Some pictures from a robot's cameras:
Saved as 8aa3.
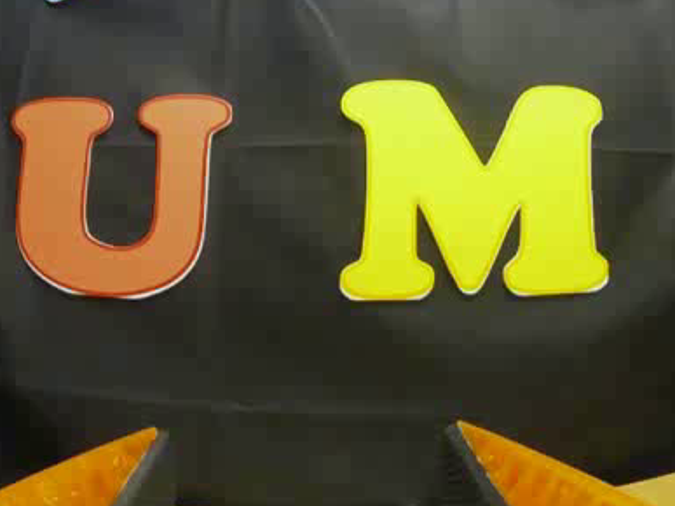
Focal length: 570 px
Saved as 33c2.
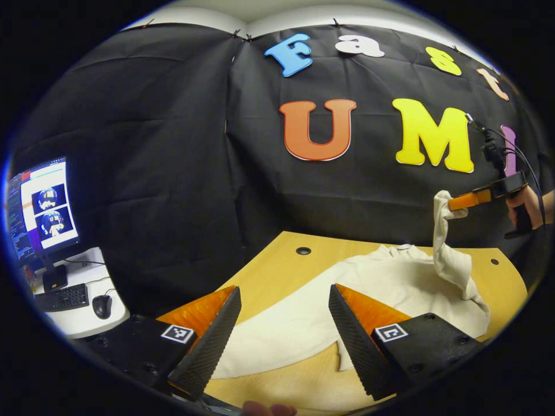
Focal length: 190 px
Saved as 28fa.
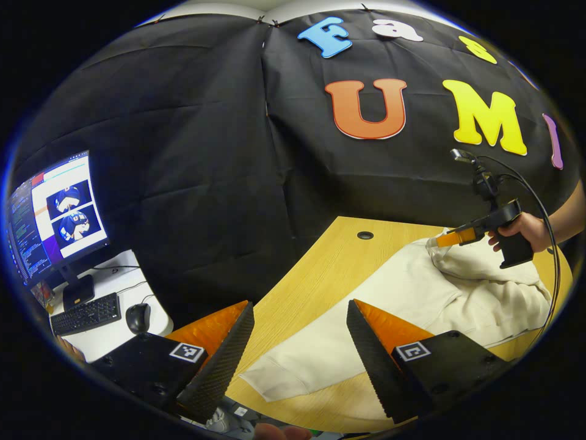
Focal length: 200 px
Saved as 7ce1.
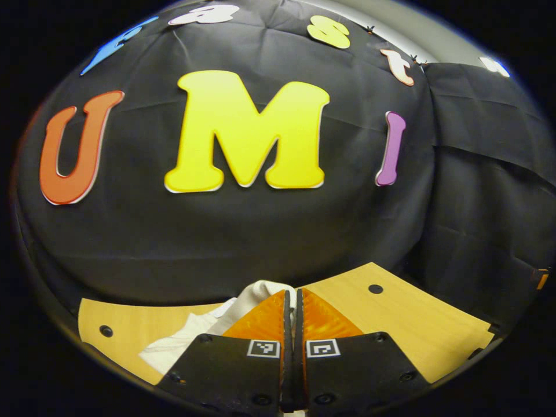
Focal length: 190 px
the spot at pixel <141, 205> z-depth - 29.5 centimetres
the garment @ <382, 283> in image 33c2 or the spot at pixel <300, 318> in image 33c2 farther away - the garment @ <382, 283> in image 33c2
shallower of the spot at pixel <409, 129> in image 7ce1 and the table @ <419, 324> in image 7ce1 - the table @ <419, 324> in image 7ce1
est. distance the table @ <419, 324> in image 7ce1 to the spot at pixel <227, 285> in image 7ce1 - 54.8 centimetres
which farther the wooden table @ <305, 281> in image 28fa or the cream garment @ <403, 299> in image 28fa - the wooden table
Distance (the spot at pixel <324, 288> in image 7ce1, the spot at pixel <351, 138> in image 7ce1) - 50.4 centimetres
